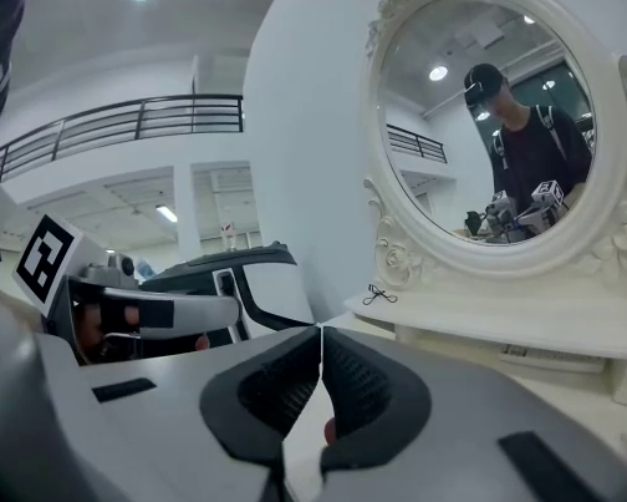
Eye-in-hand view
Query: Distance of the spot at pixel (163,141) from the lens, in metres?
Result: 1.82 m
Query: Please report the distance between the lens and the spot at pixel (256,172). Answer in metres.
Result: 1.93 m
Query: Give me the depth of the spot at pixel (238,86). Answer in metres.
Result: 2.67 m
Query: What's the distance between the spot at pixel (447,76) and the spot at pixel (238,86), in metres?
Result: 3.99 m
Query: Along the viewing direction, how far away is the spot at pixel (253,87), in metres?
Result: 1.60 m
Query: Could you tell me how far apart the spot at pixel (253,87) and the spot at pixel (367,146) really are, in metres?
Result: 2.05 m
